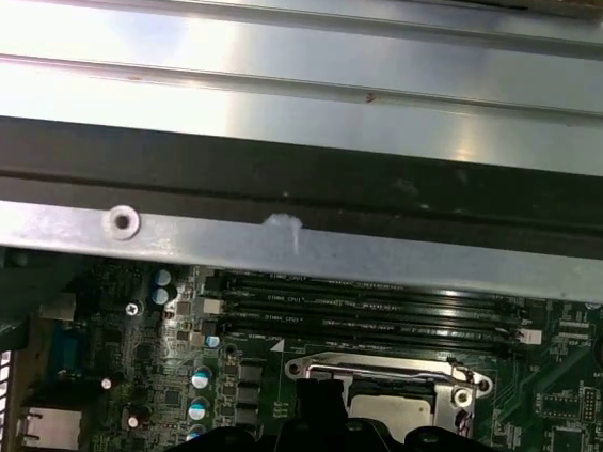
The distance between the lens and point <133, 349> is 8.0 inches.
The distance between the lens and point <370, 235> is 2.4 inches.
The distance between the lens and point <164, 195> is 2.4 inches.
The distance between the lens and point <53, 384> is 7.5 inches.
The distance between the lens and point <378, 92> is 9.6 inches.
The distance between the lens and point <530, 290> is 2.4 inches.
